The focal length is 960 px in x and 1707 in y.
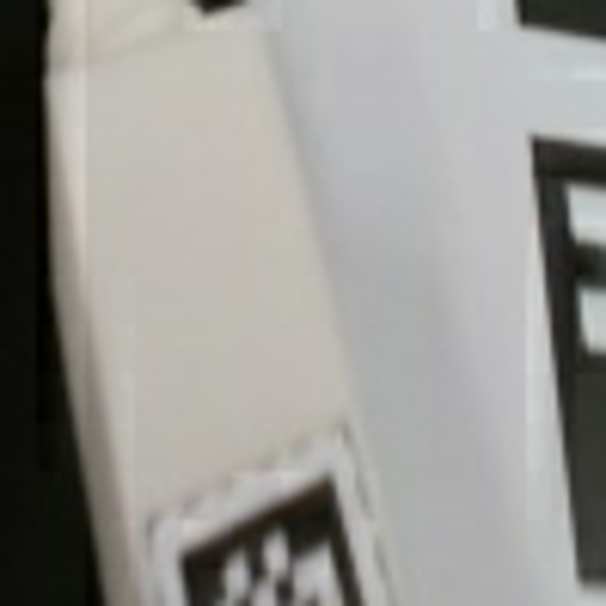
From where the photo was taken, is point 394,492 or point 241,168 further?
point 394,492

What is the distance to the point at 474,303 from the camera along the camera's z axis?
165 mm

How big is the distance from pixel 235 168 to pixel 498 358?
0.183 ft

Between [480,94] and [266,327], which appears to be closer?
[266,327]

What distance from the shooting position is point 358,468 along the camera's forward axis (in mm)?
117

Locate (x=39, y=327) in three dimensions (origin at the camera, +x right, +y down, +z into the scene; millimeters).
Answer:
(-41, 2, 148)

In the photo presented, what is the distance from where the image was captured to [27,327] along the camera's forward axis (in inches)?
5.80

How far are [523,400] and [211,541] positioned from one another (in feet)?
0.224

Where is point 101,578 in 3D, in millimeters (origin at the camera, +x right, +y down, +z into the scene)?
(-29, 22, 137)

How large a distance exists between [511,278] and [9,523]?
0.086 m

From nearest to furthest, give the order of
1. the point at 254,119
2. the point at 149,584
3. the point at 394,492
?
the point at 149,584
the point at 254,119
the point at 394,492

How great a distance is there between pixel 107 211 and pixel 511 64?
90mm

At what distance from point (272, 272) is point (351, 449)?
0.017 m

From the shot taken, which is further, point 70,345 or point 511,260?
point 511,260

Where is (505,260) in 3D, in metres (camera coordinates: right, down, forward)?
(0.035, -0.004, 0.169)

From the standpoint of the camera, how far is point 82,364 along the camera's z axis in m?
0.127

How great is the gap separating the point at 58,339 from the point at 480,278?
7.1cm

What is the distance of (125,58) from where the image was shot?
0.129 m

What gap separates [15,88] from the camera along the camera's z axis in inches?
6.33

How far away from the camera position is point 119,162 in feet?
0.408

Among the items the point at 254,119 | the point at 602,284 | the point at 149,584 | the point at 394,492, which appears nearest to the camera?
the point at 149,584

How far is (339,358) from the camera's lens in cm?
12.2

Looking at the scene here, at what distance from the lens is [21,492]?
13.9cm
